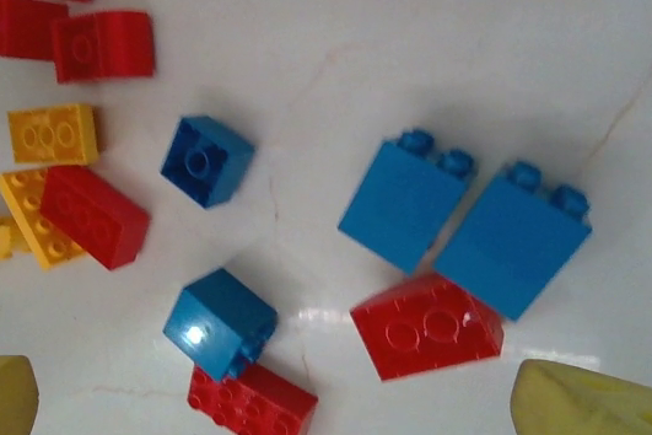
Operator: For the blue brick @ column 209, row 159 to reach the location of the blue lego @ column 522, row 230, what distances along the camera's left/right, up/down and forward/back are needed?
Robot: right by 10.6 cm, down by 2.9 cm, back by 6.6 cm
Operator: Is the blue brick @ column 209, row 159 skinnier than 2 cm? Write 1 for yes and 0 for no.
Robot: 0
